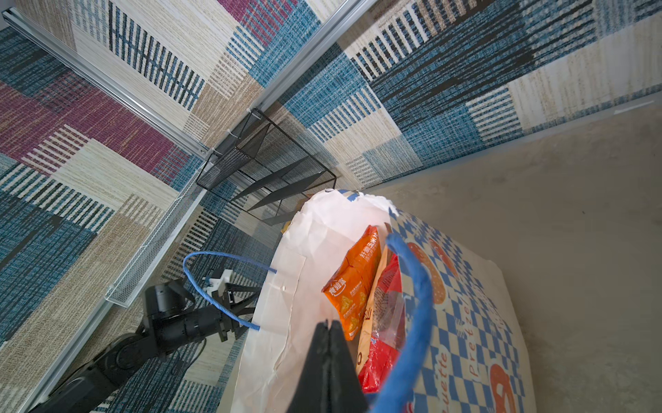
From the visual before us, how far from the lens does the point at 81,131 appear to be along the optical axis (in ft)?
2.191

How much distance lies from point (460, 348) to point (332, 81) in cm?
50.9

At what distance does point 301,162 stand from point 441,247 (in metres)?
0.552

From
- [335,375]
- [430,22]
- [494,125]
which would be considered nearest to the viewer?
[335,375]

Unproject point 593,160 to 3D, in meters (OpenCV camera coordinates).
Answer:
(0.414, -0.064, 0.361)

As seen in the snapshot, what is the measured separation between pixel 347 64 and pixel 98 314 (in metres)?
0.850

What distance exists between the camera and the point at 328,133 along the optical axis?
2.128ft

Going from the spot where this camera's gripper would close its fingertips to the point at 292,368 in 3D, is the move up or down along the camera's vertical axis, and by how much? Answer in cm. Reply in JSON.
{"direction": "down", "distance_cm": 14.4}

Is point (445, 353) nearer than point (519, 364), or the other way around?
point (445, 353)

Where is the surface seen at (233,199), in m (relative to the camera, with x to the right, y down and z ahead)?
(-0.341, -0.017, 0.853)

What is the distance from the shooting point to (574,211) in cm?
34.4

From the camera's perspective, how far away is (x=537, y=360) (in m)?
0.294

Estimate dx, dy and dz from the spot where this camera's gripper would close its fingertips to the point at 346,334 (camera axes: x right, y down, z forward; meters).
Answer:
(0.019, 0.060, 0.117)

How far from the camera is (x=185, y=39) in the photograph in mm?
528

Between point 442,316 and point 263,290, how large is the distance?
0.262m

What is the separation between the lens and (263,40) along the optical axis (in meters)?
0.486

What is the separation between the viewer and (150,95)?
712 millimetres

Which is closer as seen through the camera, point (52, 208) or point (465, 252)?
point (465, 252)

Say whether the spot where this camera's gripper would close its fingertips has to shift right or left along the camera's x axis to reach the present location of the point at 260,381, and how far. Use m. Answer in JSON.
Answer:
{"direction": "left", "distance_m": 0.082}

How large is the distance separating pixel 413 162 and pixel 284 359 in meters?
0.532

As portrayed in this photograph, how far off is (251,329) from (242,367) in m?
0.043

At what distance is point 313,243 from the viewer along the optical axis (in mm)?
359

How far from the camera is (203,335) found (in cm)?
47.3

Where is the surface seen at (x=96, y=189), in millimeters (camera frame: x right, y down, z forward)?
(-662, -39, 666)

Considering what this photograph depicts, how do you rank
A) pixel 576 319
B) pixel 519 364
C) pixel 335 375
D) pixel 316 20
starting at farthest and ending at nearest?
pixel 316 20 > pixel 576 319 > pixel 519 364 > pixel 335 375

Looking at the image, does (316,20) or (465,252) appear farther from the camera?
(316,20)

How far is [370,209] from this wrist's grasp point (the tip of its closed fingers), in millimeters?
199
